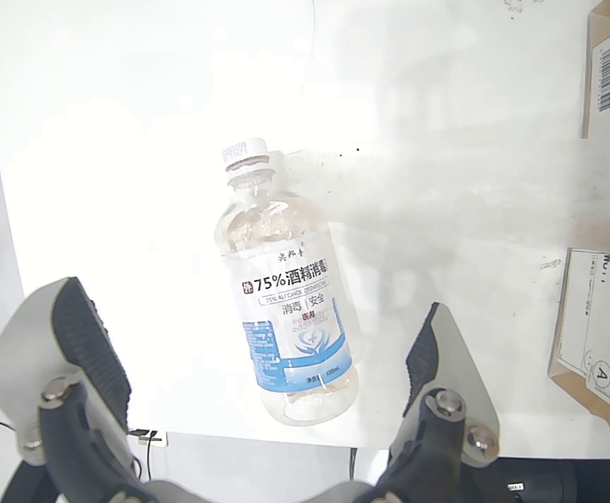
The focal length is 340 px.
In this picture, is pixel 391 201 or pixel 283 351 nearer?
pixel 283 351

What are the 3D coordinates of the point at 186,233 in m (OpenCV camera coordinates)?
(-0.092, -0.014, 0.257)

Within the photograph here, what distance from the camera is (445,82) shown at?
0.233m

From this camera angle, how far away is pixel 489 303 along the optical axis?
0.805ft

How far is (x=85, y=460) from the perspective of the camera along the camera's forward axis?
6.0 cm

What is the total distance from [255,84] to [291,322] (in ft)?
0.546

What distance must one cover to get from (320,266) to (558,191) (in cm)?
16.4

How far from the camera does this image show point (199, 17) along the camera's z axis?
0.239m

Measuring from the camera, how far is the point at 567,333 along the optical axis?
0.753 feet

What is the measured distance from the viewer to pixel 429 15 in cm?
22.9

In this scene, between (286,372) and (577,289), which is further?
(577,289)

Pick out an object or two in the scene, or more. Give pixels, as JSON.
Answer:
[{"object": "clear alcohol bottle", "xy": [283, 302]}]

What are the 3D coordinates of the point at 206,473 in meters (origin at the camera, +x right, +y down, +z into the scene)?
(-0.308, 0.707, 0.966)

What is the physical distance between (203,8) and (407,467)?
289 mm

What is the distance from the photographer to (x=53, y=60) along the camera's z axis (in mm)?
250

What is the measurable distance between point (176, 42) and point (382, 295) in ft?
0.768

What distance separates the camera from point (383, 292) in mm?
250

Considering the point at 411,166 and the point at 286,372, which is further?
the point at 411,166
